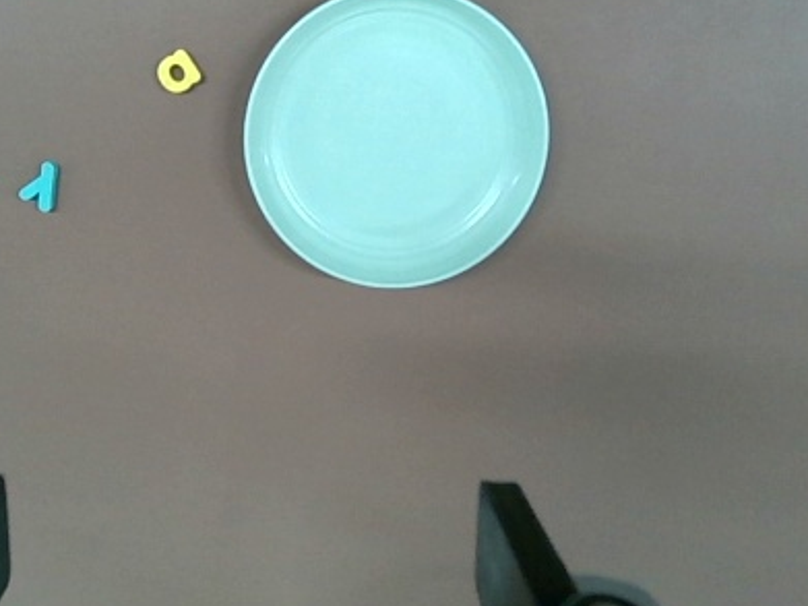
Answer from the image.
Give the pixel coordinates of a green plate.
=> [395, 137]
